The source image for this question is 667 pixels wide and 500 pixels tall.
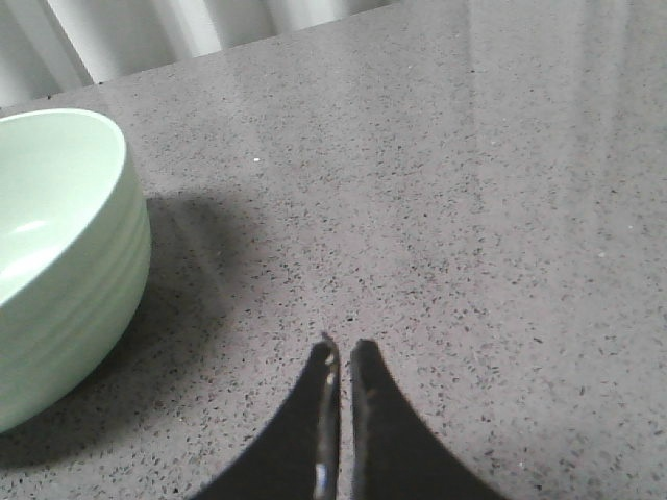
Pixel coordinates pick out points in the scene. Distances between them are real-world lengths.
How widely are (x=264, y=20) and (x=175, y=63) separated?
11.4cm

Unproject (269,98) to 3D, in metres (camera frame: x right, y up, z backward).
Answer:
(-0.063, 0.130, -0.470)

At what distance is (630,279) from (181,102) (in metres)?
0.422

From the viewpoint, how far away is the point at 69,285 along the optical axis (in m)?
0.201

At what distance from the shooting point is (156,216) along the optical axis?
372mm

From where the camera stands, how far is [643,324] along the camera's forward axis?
0.225m

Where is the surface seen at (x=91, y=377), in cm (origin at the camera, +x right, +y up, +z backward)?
(-13.1, -7.3, -27.3)

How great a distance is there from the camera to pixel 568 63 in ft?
1.301

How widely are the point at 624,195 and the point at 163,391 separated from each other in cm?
26.6

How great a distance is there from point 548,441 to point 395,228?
0.143 meters

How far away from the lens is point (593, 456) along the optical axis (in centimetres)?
19.1

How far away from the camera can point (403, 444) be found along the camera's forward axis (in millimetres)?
74

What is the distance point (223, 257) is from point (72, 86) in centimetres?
44.7

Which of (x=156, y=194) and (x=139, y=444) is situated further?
(x=156, y=194)

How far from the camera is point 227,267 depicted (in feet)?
1.028

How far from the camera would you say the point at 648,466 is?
0.184m

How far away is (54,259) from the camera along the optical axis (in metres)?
0.191

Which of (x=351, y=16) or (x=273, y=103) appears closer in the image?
(x=273, y=103)

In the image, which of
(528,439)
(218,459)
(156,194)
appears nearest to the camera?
(528,439)

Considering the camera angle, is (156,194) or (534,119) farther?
(156,194)

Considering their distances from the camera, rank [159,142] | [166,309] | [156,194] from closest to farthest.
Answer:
1. [166,309]
2. [156,194]
3. [159,142]

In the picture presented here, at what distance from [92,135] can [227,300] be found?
11.9cm

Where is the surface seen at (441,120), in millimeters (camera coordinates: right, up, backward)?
(77, 88, -379)
